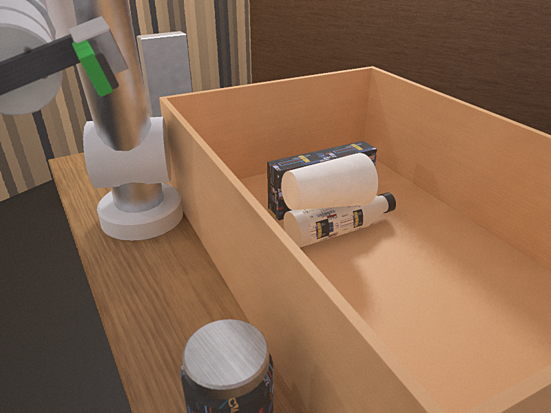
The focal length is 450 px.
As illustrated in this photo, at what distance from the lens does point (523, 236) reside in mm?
616

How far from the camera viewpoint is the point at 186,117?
708mm

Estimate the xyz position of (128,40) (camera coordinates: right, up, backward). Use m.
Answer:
(-0.168, 0.190, -0.512)

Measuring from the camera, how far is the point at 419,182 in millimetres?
779

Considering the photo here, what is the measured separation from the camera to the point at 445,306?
0.54 metres

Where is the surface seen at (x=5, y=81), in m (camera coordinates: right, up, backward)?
(-0.176, 0.081, -0.291)

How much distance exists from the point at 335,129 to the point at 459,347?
1.582ft

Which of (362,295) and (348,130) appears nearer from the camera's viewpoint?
(362,295)

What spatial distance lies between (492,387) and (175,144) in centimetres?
50.1

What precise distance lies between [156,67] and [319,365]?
6.956ft

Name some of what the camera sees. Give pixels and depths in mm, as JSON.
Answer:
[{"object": "jar", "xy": [227, 369], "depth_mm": 327}, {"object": "bottle", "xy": [334, 219], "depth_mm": 623}, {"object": "cup", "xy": [331, 184], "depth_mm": 569}]

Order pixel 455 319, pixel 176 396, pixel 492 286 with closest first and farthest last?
pixel 176 396
pixel 455 319
pixel 492 286

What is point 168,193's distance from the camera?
70.4 cm

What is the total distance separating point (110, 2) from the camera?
1.546 feet

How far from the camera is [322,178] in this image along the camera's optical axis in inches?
22.30

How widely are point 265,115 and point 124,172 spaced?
10.67 inches

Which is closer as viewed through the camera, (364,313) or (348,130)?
(364,313)

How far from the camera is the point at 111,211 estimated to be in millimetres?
660
